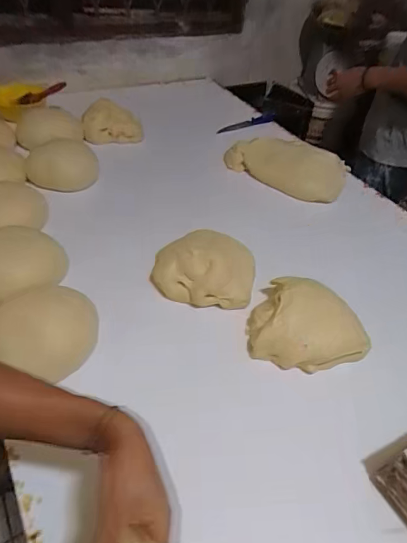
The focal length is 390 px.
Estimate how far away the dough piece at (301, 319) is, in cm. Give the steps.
Edges: (247, 340), (370, 340)
Real span ≈ 21.1 cm
Apparent span = 370 - 247 = 123 px
Distance from the camera = focal length · real span / apparent span = 390 · 21.1 / 123 = 66.9 cm
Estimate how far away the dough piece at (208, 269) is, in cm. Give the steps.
Edges: (151, 271), (254, 271)
Real span ≈ 20.0 cm
Apparent span = 254 - 151 = 103 px
Distance from the camera = focal length · real span / apparent span = 390 · 20.0 / 103 = 75.7 cm
